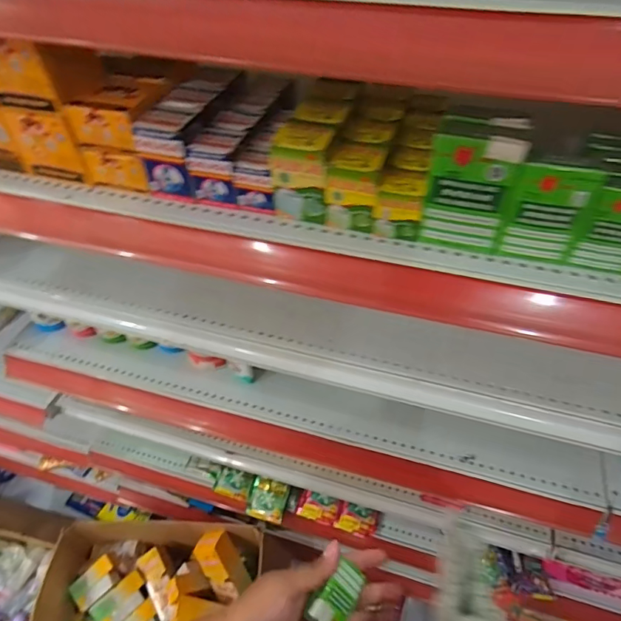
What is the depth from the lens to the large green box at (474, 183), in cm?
35.8
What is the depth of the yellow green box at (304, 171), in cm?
39.5
